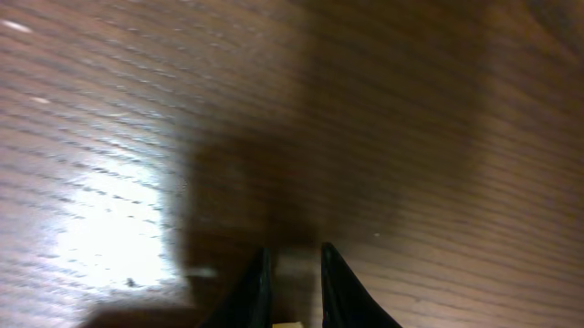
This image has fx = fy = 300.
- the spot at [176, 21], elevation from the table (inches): 0
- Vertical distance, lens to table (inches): 3
